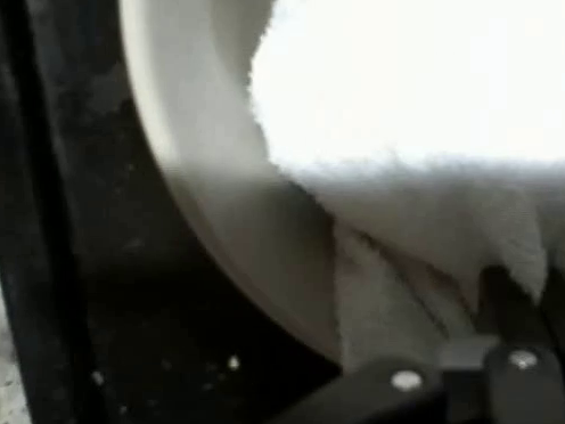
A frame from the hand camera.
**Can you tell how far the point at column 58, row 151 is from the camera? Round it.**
25cm

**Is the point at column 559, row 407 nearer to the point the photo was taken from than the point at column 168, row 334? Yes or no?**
Yes

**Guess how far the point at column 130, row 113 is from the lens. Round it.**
24cm

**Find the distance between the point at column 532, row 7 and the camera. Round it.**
17cm

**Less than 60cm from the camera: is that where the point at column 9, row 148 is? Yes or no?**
Yes

